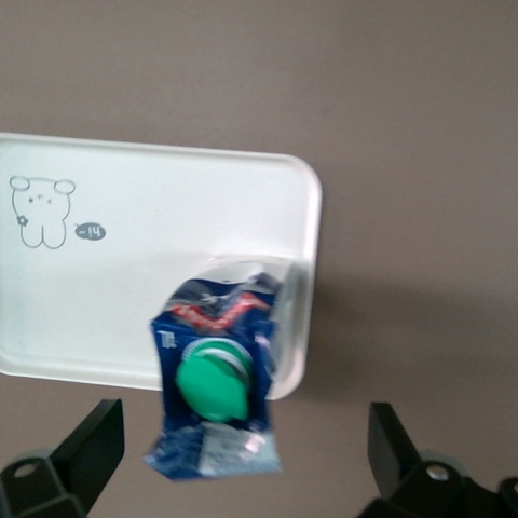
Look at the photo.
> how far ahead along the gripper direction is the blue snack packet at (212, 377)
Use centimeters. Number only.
3.8
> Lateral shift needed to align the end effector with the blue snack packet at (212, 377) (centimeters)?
2.1 to the left
